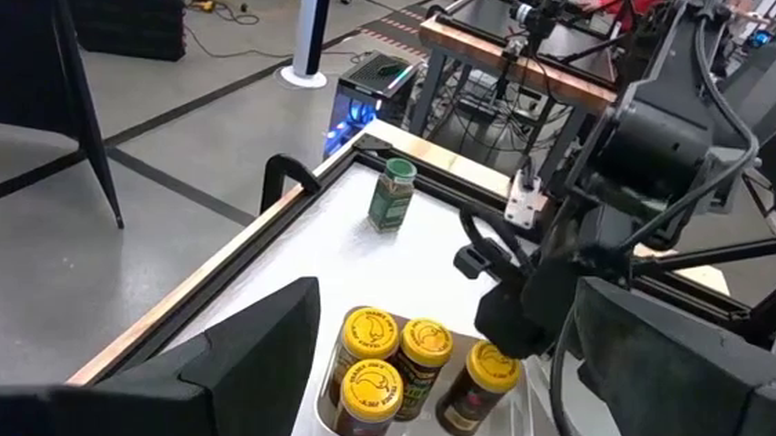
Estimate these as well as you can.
Sideways adjustment for the yellow-lidded jar @ <370, 402> (m)?
Answer:
Left 0.04 meters
What is the forward (approach-axis) distance from the jaw tips to the yellow-lidded jar @ <370, 402> (m)?
Answer:
0.18 meters
In the wrist cam view, is the yellow-lidded jar @ <370, 402> up or down from where the gripper points, and by how much (m)?
Answer:
Down 0.20 meters
